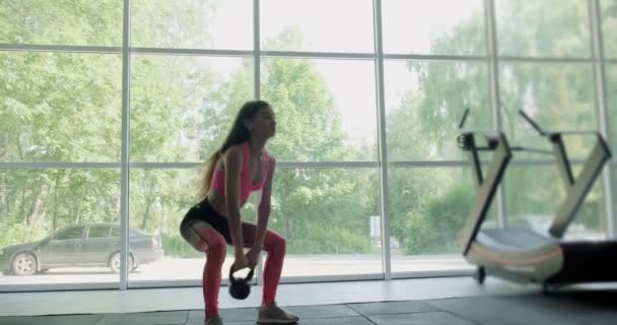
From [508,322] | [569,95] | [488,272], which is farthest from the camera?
[569,95]

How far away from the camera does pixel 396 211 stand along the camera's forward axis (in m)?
4.68

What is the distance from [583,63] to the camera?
4762mm

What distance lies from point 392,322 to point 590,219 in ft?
7.10

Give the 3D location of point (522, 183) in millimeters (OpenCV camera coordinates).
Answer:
(1512, 147, 3328)

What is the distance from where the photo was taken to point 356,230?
4.64m

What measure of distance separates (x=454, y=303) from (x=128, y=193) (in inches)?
118

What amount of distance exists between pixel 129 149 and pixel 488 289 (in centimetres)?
328

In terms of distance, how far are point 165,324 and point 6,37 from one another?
3.39m

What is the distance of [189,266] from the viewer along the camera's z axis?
434cm

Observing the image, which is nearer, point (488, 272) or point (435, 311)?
point (435, 311)

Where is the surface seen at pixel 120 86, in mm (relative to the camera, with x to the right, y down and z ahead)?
(-1772, -712, 4426)

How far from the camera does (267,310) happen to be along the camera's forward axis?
2.43 meters

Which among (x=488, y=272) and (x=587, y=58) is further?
(x=587, y=58)

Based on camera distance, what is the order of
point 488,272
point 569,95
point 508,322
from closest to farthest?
point 508,322
point 488,272
point 569,95

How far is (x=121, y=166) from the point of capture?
4328mm

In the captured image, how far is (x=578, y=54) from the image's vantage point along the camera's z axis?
15.3ft

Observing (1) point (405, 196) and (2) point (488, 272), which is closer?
(2) point (488, 272)

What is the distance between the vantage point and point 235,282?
2.22 metres

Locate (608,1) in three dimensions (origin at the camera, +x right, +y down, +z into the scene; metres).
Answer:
(3.07, -1.65, 4.81)

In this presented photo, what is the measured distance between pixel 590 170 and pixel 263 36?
10.2ft

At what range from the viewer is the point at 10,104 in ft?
14.1

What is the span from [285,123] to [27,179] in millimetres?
2410
